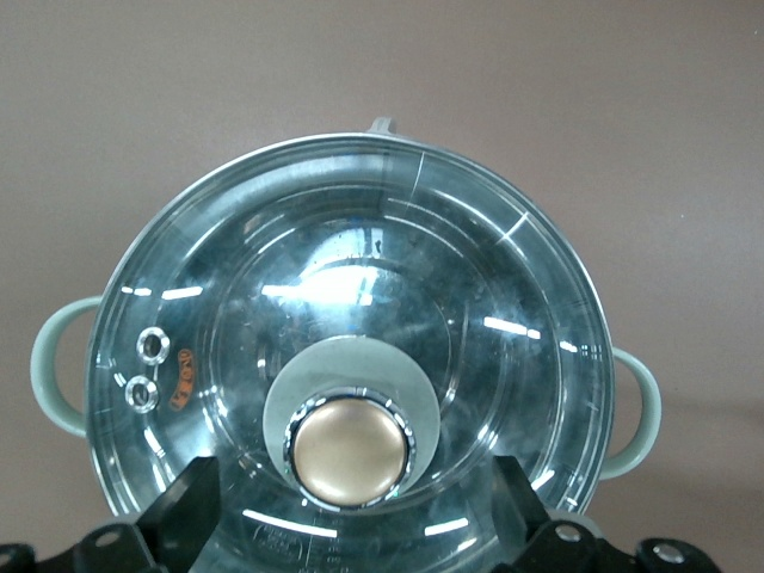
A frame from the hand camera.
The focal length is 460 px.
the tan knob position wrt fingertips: 0.1 centimetres left, 1.1 centimetres up and 0.8 centimetres back
